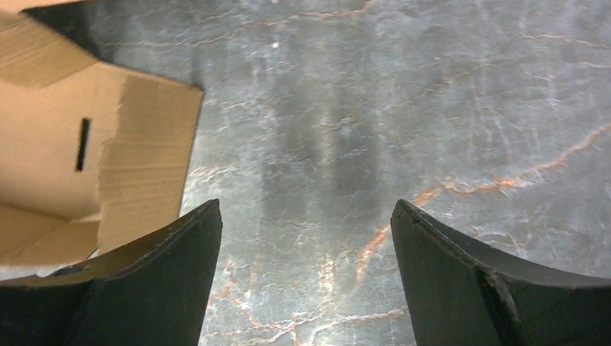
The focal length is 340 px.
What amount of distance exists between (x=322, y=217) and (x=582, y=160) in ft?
0.539

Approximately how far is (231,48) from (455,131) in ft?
0.449

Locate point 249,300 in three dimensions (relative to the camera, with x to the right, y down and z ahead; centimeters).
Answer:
(-3.5, 7.9, 21.4)

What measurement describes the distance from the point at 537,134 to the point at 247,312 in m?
0.209

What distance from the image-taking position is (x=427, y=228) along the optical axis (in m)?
0.107

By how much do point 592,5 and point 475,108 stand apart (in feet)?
0.286

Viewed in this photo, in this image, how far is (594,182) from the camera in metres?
0.210

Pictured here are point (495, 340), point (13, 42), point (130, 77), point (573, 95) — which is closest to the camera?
point (495, 340)

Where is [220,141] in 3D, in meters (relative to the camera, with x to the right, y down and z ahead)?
(-0.048, -0.018, 0.195)

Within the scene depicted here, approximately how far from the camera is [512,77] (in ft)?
0.643

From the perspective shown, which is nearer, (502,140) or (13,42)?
(13,42)

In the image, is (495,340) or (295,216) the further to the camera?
(295,216)

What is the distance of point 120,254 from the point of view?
88 mm

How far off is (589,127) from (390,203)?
13.0 centimetres

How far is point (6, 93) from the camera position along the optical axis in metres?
0.179

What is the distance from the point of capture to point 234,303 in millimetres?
214

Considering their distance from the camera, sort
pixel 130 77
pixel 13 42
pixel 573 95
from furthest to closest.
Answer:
1. pixel 573 95
2. pixel 130 77
3. pixel 13 42

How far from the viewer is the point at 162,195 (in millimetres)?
178

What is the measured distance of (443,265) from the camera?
93 mm

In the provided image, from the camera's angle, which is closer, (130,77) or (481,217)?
(130,77)

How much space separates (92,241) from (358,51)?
0.570 ft

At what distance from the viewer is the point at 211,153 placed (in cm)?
19.6

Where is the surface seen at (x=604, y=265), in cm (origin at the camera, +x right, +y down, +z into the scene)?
(19.6, 6.1, 22.1)
